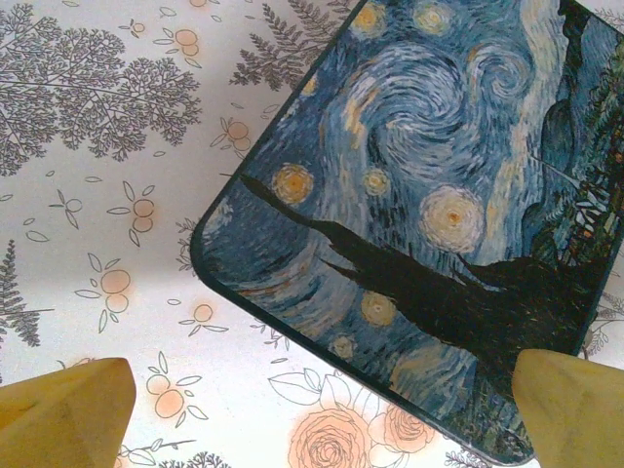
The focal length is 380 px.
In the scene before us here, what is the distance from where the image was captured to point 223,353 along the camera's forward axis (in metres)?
0.179

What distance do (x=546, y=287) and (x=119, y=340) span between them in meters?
0.177

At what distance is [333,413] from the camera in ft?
0.596

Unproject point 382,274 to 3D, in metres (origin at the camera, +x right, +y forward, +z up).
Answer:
(0.021, 0.120, -0.013)

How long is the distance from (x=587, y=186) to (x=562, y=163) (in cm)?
1.3

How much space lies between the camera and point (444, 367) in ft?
0.386

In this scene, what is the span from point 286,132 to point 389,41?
52mm

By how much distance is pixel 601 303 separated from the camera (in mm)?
216

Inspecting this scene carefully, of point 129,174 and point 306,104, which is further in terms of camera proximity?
point 129,174

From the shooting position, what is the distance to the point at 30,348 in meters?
0.166

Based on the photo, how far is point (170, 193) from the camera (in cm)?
18.8

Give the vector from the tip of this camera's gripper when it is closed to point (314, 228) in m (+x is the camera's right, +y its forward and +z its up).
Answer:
(-0.002, 0.025, 0.036)

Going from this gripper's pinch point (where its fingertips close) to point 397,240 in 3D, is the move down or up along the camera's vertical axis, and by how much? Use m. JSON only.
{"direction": "up", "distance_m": 0.032}

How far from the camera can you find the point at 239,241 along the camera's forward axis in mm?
114

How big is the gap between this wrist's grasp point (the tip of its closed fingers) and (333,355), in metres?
0.020

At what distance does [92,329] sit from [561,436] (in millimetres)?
179

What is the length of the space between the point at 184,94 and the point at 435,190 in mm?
143

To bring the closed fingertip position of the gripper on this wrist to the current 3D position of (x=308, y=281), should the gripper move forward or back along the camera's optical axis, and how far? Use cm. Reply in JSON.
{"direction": "forward", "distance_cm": 2.2}

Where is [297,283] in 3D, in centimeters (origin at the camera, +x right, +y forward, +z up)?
(-0.5, 11.5, -1.5)

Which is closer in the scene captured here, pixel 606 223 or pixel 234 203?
pixel 234 203

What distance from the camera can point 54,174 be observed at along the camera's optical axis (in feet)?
0.593

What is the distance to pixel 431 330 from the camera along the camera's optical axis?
11.9 centimetres

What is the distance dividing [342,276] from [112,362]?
6.5 cm

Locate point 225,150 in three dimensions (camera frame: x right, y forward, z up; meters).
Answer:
(-0.046, 0.196, 0.043)

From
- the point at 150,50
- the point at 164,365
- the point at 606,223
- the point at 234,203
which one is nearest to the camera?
the point at 234,203

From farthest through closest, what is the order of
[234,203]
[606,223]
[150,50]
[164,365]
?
[150,50], [164,365], [606,223], [234,203]
